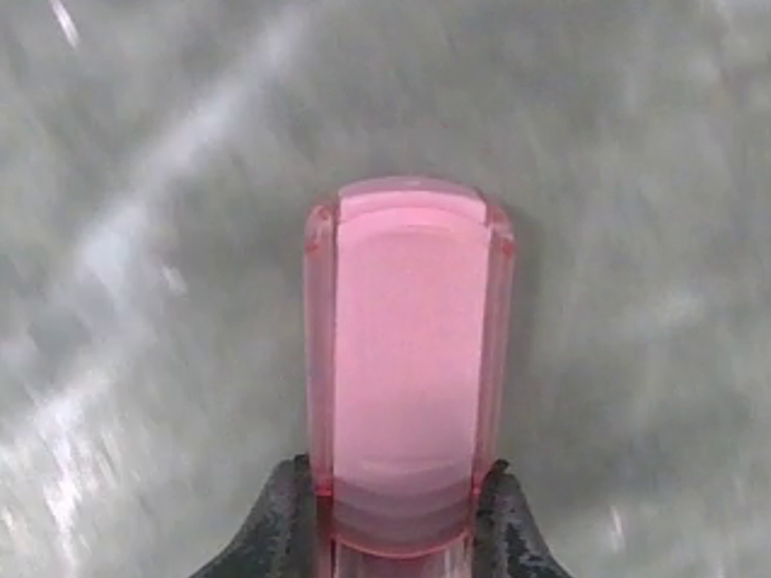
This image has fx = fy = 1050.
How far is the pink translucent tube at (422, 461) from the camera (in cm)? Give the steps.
Physical size ≈ 2.4 cm
Edge pixels: (312, 461), (491, 461)
Size in pixels = 491 − 312 = 179 px
Distance from the camera = focal length × physical size / size in pixels = 1050 × 2.4 / 179 = 14.1 cm
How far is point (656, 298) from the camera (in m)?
0.152
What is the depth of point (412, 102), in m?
0.138
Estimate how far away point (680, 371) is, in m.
0.157
